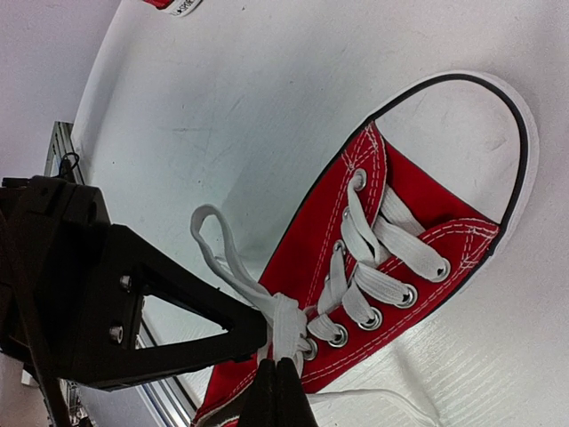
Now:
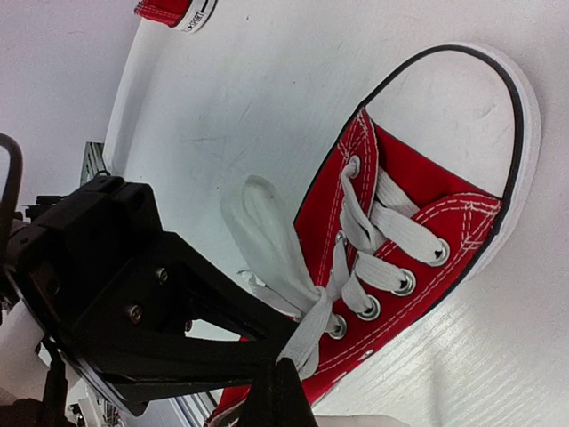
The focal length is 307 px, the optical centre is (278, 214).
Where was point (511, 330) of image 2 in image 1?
[490, 337]
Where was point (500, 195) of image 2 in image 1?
[499, 221]
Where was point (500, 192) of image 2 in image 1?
[499, 219]
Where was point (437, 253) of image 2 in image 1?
[439, 271]
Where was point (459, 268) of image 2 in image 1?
[455, 283]
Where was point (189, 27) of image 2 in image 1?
[179, 10]
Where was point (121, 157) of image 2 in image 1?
[91, 139]
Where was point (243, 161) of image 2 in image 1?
[229, 156]
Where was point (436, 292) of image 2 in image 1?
[432, 304]
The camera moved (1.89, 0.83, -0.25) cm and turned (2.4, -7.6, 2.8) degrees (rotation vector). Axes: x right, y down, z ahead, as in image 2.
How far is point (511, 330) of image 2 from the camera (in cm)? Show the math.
Same point in image 1: (490, 337)
Lens distortion: too large to triangulate
Estimated depth: about 10.6 cm
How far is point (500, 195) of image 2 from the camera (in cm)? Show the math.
Same point in image 1: (499, 221)
Lens distortion: too large to triangulate
Estimated depth: about 8.3 cm
